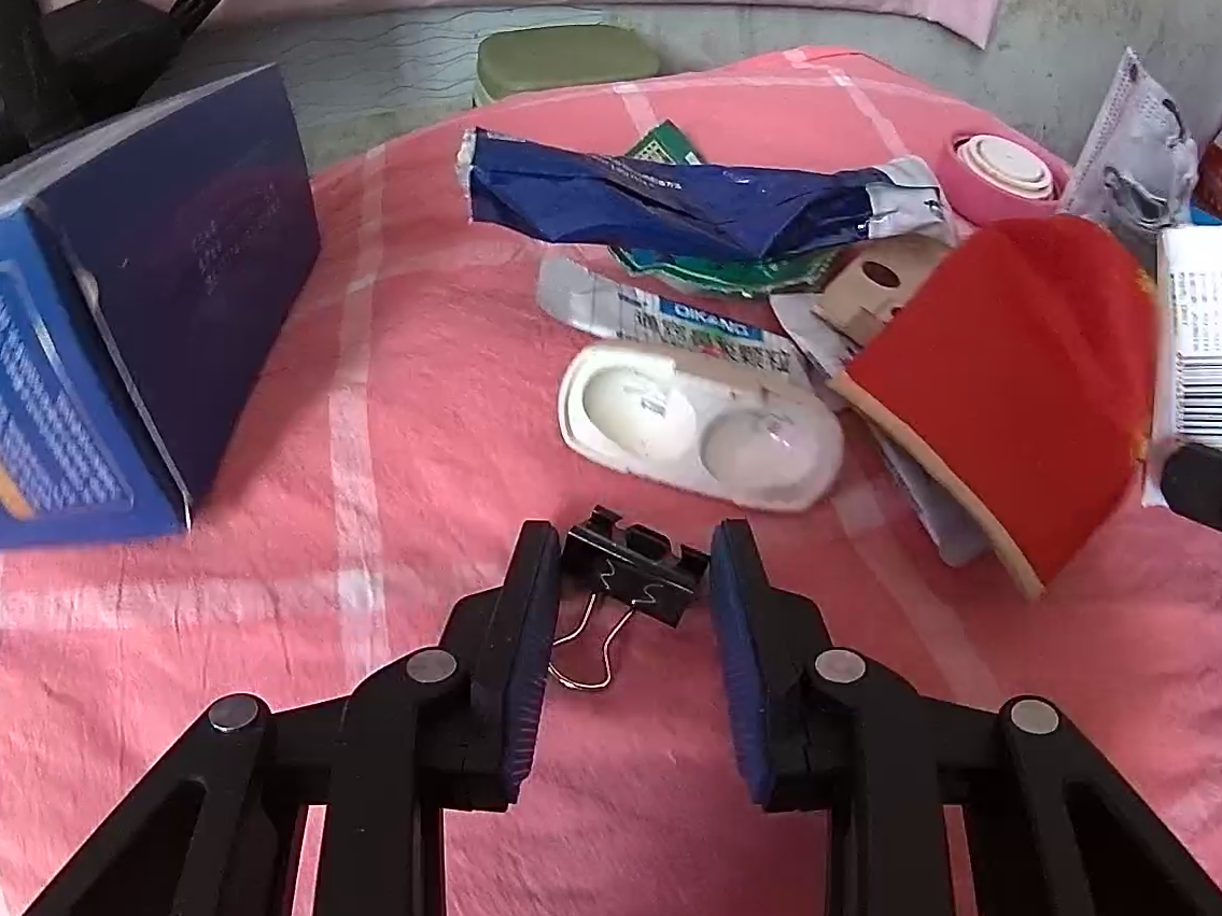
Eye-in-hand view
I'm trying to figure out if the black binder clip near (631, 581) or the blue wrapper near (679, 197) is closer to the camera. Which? The black binder clip.
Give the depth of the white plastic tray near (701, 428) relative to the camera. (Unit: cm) 12.7cm.
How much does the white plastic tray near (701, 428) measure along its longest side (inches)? 2.3in.
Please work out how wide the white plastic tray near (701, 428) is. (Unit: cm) 2.7cm.
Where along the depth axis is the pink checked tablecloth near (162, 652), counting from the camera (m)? 0.095m.
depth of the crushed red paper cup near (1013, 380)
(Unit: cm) 11.4cm.
